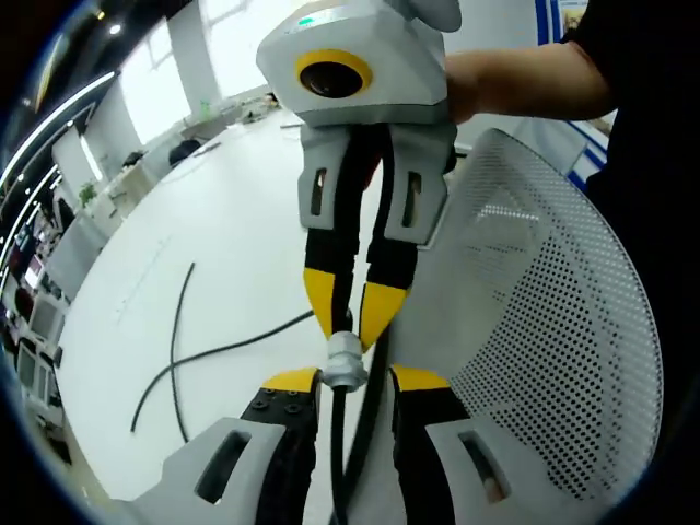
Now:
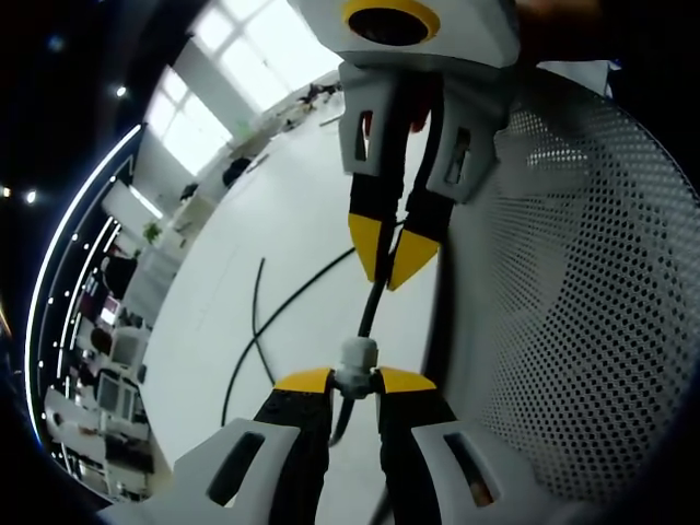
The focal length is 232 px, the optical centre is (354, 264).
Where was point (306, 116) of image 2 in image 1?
[270, 113]
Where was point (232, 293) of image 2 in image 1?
[156, 292]
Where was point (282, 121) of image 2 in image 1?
[244, 112]
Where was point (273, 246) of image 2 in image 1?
[207, 249]
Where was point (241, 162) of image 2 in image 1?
[191, 143]
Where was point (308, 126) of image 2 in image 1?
[269, 125]
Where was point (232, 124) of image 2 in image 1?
[195, 100]
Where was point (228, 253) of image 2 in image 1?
[157, 243]
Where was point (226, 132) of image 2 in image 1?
[187, 108]
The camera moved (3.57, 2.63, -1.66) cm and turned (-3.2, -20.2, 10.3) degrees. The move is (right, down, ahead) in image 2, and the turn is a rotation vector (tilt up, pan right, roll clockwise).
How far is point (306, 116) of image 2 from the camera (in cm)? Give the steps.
Same point in image 1: (270, 113)
Lens distortion: too large to triangulate
Depth by eye ~ 128.8 cm
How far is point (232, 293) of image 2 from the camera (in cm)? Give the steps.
Same point in image 1: (156, 292)
Lens distortion: too large to triangulate
Depth by eye ~ 50.2 cm
